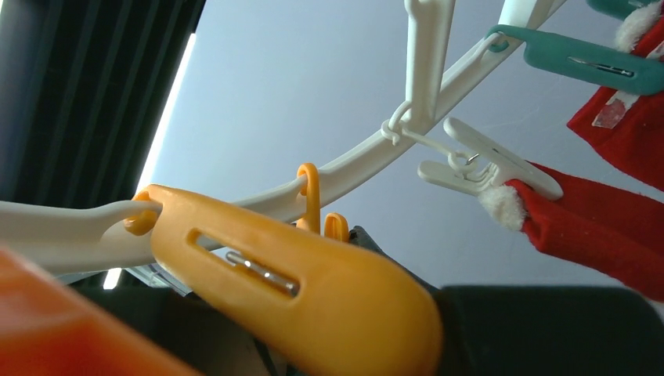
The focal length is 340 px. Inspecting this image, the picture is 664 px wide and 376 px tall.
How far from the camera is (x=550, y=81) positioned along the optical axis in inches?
20.19

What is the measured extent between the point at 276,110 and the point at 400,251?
357mm

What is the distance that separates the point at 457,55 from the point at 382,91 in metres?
0.13

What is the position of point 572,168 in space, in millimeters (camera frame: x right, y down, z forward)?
(378, -36, 517)

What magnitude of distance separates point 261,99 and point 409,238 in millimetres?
387

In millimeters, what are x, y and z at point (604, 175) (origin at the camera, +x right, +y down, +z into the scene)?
(417, -26, 506)

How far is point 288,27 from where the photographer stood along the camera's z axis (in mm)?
623

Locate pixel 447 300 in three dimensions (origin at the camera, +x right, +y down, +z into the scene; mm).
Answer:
(12, 10, 33)

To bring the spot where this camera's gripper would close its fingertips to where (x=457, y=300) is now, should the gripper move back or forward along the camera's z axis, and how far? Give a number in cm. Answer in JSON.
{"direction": "back", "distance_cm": 11.7}

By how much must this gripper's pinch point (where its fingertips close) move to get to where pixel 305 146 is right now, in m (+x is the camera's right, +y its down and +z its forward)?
(-0.039, -0.105, 0.501)

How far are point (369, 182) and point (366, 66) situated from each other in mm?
205

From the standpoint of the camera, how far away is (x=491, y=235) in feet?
1.86

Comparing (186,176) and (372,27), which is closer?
(372,27)

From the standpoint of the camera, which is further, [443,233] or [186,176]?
[186,176]

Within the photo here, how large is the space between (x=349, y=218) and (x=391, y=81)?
25.8 cm

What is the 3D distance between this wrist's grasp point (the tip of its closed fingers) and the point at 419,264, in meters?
0.51

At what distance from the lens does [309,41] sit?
0.62m

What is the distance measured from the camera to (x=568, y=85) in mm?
506

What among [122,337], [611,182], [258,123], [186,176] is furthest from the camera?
[186,176]

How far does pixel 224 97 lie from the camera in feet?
2.26

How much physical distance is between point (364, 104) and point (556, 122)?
0.996 ft

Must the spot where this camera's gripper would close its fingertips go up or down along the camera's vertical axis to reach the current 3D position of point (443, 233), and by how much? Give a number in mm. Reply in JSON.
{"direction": "down", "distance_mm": 55}

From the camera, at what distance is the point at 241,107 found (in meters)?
0.68

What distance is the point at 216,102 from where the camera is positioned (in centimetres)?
69.7

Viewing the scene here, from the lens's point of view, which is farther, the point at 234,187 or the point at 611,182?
the point at 234,187

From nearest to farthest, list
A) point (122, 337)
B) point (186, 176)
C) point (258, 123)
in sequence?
1. point (122, 337)
2. point (258, 123)
3. point (186, 176)

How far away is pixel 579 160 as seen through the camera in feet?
1.69
